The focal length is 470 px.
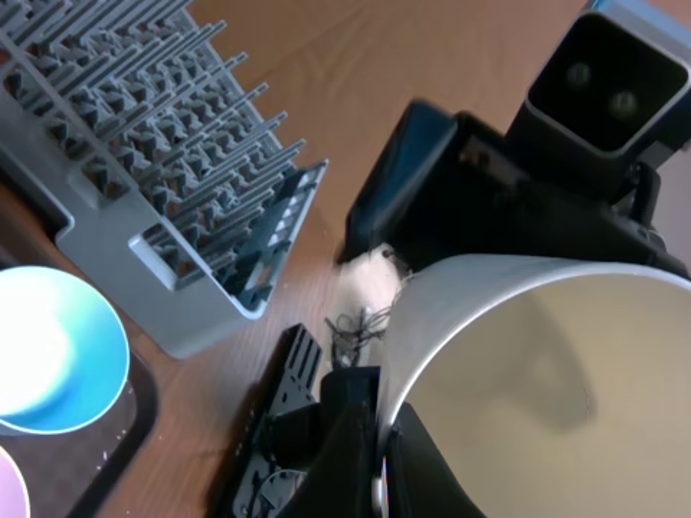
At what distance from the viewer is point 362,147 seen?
90.6 cm

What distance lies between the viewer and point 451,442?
5.59 inches

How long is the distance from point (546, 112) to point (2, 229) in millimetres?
412

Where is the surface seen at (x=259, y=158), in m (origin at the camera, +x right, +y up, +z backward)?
(-0.133, 0.157, -0.742)

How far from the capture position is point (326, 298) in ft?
2.76

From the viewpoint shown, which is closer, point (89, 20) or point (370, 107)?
point (89, 20)

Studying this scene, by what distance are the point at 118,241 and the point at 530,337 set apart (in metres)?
0.38

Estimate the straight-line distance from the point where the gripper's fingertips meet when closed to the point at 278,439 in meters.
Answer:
0.44

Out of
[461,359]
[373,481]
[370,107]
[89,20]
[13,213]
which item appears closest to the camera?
[373,481]

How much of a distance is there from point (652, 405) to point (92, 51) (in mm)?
624

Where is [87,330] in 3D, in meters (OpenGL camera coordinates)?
(-0.208, -0.057, -0.387)

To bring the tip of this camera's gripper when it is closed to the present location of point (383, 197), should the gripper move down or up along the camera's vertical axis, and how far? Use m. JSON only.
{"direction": "up", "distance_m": 0.054}

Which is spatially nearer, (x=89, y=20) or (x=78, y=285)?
(x=78, y=285)

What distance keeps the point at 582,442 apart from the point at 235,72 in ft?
2.92

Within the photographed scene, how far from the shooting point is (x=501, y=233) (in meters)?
0.19

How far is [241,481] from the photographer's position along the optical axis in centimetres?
46.4

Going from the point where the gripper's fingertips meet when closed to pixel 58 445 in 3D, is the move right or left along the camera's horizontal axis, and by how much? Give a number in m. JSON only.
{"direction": "left", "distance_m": 0.216}

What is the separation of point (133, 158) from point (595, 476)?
53.6 centimetres

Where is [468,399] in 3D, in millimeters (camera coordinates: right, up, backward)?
(40, -45, -149)

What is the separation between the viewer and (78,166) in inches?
15.21

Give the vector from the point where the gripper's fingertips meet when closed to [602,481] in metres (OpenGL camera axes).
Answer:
(0.064, -0.025, -0.024)

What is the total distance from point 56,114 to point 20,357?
185 millimetres

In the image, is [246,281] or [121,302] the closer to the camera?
[121,302]

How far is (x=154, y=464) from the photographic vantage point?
0.42m

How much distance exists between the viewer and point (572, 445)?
130 millimetres

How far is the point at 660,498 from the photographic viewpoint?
0.360 ft

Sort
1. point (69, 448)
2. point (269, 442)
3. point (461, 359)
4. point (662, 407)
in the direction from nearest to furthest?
1. point (662, 407)
2. point (461, 359)
3. point (69, 448)
4. point (269, 442)
